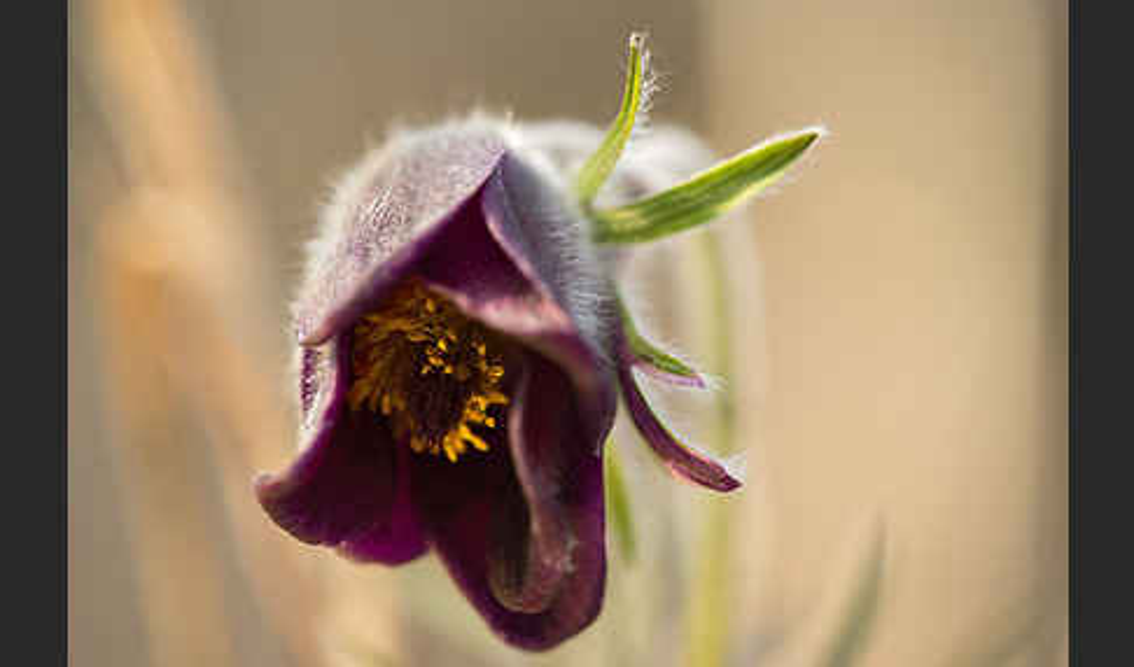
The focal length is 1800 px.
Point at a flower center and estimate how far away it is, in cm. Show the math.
Pixel: (428, 371)
Edge pixels: (379, 309), (486, 451)
Size in the image = sqrt((486 - 379)^2 + (451 - 309)^2) = 178 px
True size: about 1.1 cm
Depth = focal length * true size / size in the image = 1800 * 1.1 / 178 = 11.1 cm
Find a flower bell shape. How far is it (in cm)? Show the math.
Pixel: (470, 371)
Edge pixels: (456, 124), (502, 637)
Size in the image = sqrt((502 - 456)^2 + (637 - 124)^2) = 515 px
True size: about 3.0 cm
Depth = focal length * true size / size in the image = 1800 * 3.0 / 515 = 10.5 cm
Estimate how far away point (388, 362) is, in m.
0.11
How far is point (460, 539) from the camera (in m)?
0.11
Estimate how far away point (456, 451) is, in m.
0.11
